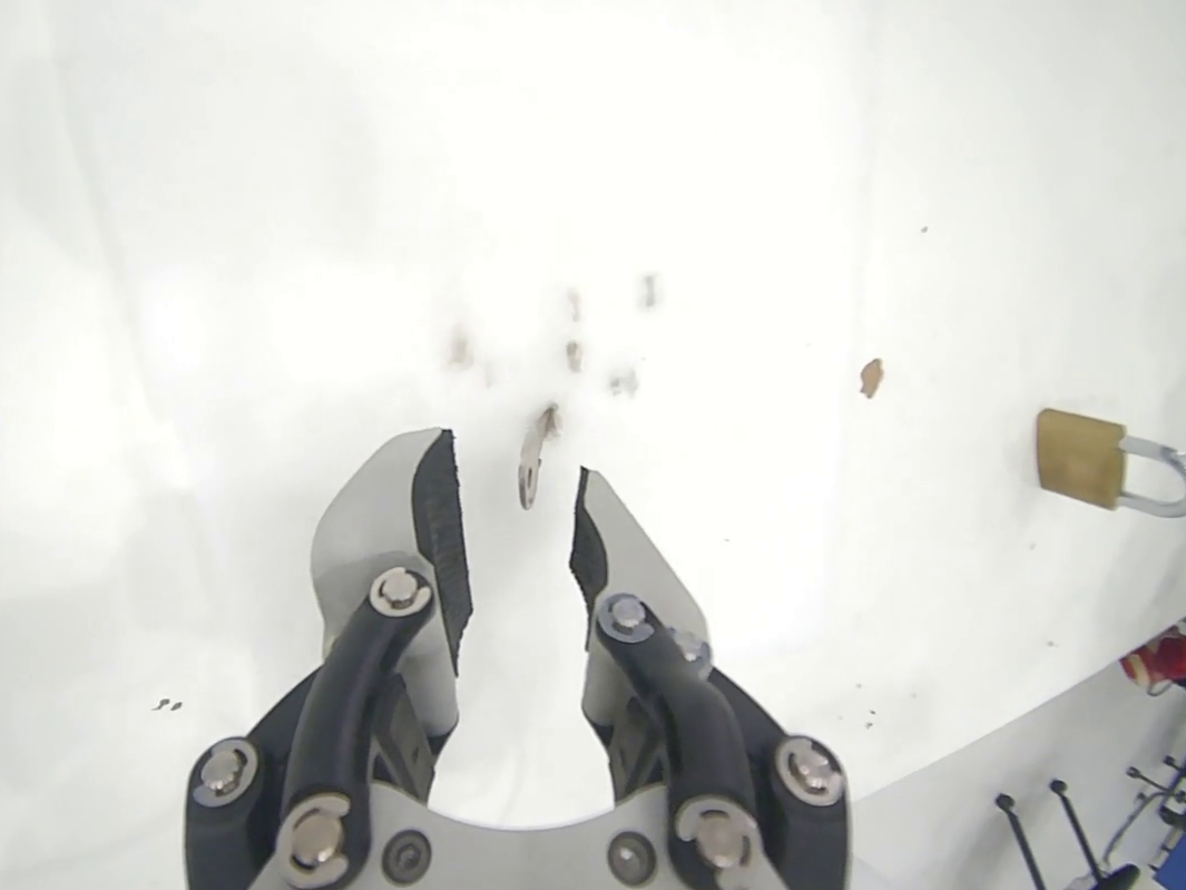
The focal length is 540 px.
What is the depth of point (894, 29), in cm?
15.2
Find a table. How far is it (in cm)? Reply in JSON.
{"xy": [194, 222], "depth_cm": 11.2}
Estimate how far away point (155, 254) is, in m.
0.11
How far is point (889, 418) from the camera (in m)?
0.20
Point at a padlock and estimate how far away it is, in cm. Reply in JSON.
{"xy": [1081, 459], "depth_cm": 22.5}
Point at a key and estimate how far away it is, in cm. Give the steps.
Location: (533, 455)
Edges: (518, 497), (553, 402)
Apparent span = sqrt((553 - 518)**2 + (497 - 402)**2) = 101 px
Actual span ~ 3.0 cm
Distance = focal length * actual span / apparent span = 540 * 3.0 / 101 = 16.0 cm
